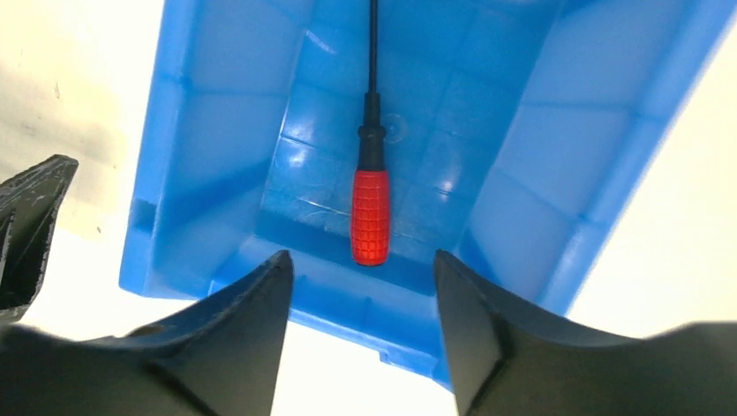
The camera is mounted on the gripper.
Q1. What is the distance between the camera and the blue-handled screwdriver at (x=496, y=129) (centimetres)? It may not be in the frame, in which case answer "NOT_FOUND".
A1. NOT_FOUND

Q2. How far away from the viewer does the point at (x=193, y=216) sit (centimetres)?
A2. The point at (x=193, y=216) sits about 16.1 cm away.

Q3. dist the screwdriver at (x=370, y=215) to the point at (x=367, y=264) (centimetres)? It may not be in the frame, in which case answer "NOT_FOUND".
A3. I get 3.1 cm.

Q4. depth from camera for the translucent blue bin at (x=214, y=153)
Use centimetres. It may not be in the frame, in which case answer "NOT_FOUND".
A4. Depth: 15.9 cm.

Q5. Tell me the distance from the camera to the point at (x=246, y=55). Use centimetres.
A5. 15.6 cm from the camera.

